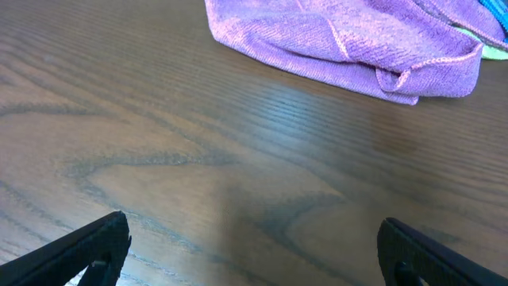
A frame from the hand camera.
Please report the distance between the fingertips and the purple cloth seen at [349, 40].
(a) 50.5cm
(b) 34.8cm
(c) 16.6cm
(d) 24.0cm
-> c
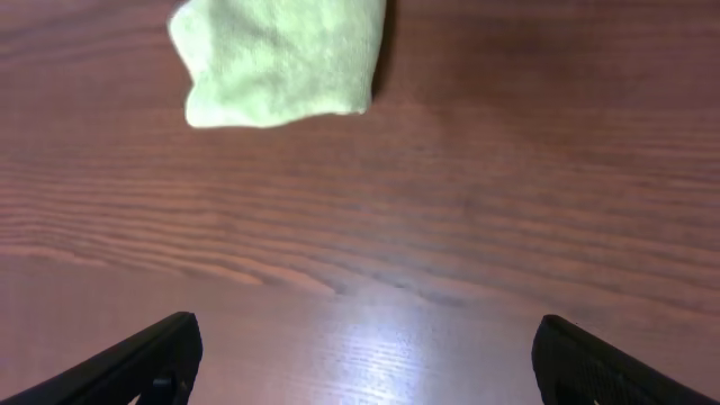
Please report the distance between the fingertips and the green cloth seen at [282, 61].
(a) 50.6cm
(b) 21.9cm
(c) 76.9cm
(d) 33.3cm
-> b
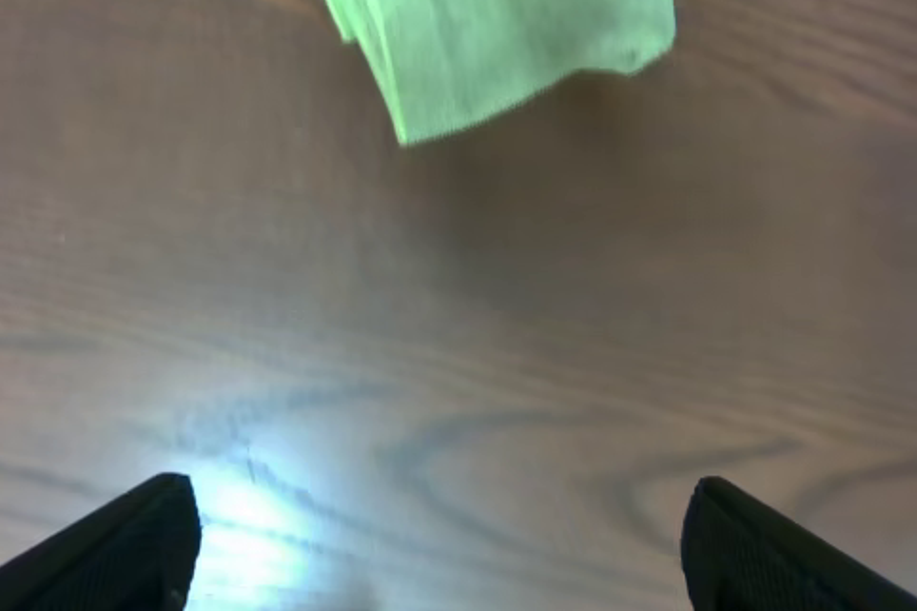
Please report the distance between the fingertips and the cloth seen at [499, 31].
(a) 26.7cm
(b) 241.5cm
(c) 55.6cm
(d) 115.9cm
-> a
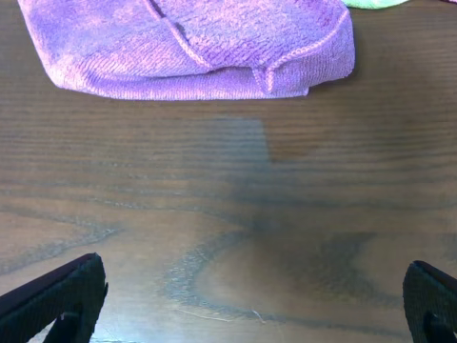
Please report the distance between the fingertips and the folded purple microfibre cloth seen at [189, 48].
(a) 15.1cm
(b) 7.2cm
-> a
